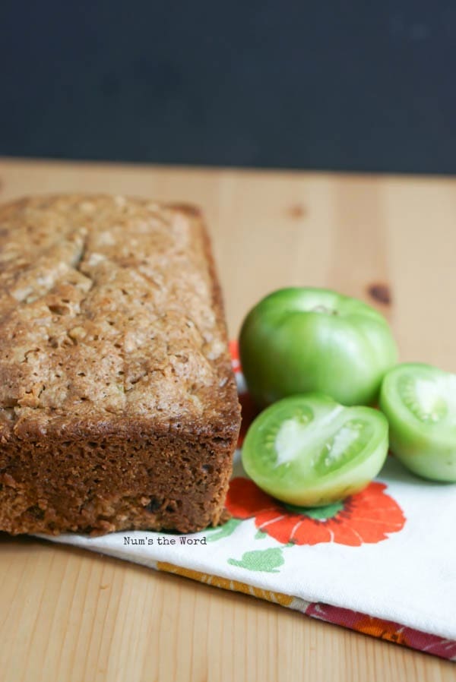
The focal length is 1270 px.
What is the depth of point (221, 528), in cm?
52.3
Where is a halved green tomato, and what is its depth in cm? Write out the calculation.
Location: (314, 449)
Edges: (242, 456), (387, 442)
Span in pixels = √((387 - 242)² + (456 - 442)²) = 146 px
Actual span ≈ 6.0 cm
Depth = focal length × actual span / span in pixels = 1270 × 6.0 / 146 = 52.2 cm
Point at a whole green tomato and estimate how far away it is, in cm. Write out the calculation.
Location: (315, 346)
Edges: (239, 342), (396, 352)
Span in pixels = √((396 - 239)² + (352 - 342)²) = 157 px
Actual span ≈ 6.9 cm
Depth = focal length × actual span / span in pixels = 1270 × 6.9 / 157 = 55.8 cm
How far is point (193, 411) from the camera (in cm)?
50.1
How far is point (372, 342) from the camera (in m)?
0.559
